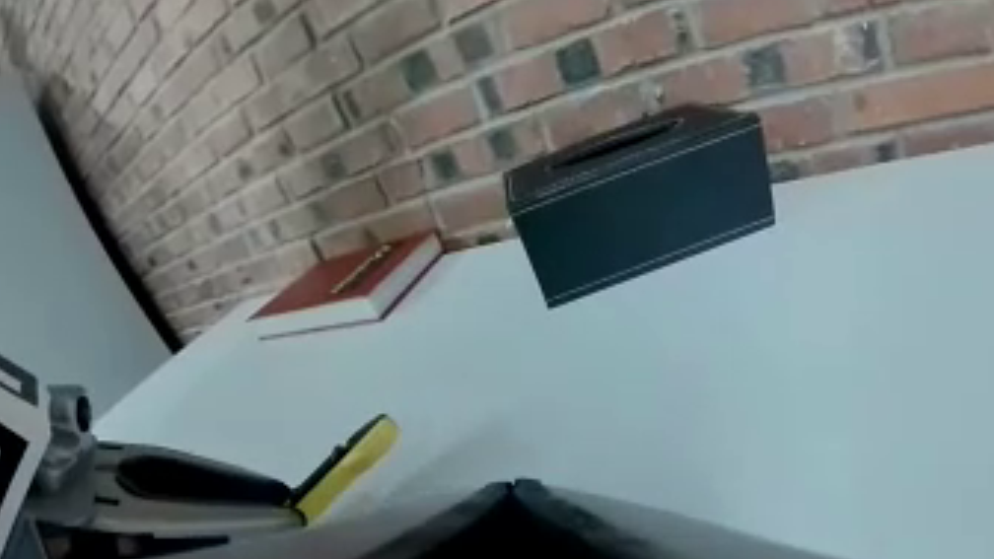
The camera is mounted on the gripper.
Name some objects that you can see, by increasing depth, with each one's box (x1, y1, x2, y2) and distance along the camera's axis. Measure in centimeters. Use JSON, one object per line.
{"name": "black tissue box", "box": [506, 106, 775, 308], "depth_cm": 32.5}
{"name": "red book", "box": [248, 234, 441, 337], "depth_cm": 48.3}

